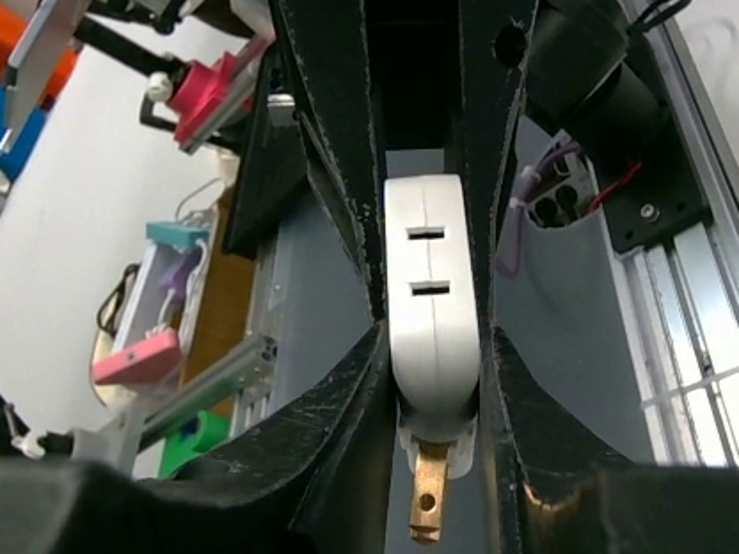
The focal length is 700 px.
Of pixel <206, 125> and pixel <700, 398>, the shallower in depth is pixel <700, 398>.
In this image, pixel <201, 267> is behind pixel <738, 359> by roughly 0.90 m.
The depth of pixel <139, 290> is 1.31 m.
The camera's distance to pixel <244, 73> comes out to 1.33 m.
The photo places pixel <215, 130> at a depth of 1.40 m.
